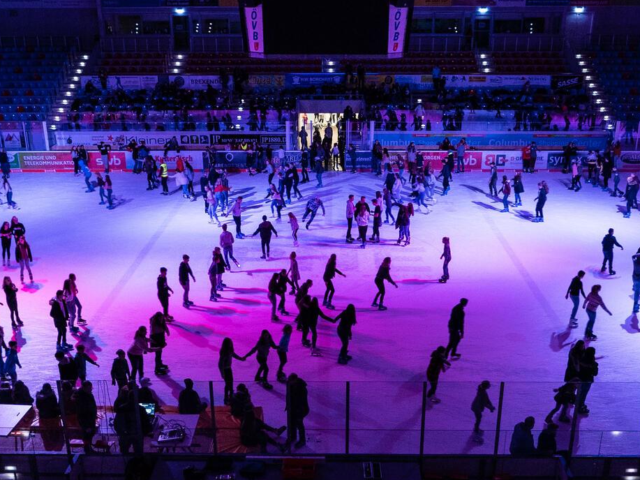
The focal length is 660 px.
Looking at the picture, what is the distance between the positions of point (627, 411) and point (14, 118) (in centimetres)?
2834

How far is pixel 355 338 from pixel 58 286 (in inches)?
267

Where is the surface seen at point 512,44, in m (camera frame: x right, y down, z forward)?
(9.91, -10.11, 33.50)

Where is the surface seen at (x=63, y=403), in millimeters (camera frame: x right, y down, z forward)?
(-3306, 2093, 8572)

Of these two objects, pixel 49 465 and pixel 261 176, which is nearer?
pixel 49 465

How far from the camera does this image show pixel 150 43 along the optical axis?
33.9 m

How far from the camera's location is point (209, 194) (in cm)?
1931

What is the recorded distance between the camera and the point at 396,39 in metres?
12.2

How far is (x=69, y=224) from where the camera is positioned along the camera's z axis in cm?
1899

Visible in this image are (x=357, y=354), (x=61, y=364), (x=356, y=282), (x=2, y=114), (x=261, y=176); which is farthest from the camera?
(x=2, y=114)

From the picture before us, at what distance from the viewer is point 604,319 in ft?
42.4

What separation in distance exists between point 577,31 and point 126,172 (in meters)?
23.6

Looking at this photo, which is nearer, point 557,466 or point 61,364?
point 557,466

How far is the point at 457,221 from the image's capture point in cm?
1918

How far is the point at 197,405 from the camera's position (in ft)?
29.3

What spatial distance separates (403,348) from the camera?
11.9 metres

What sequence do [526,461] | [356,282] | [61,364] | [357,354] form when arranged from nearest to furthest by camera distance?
[526,461]
[61,364]
[357,354]
[356,282]

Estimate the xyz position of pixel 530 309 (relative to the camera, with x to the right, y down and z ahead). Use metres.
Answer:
(4.21, 1.37, 13.34)

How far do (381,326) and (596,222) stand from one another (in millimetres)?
9513

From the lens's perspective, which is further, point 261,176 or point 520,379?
point 261,176

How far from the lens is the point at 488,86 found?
105 feet

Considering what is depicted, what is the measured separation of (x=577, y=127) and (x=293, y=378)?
21.2 m

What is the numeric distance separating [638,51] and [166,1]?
2368 cm
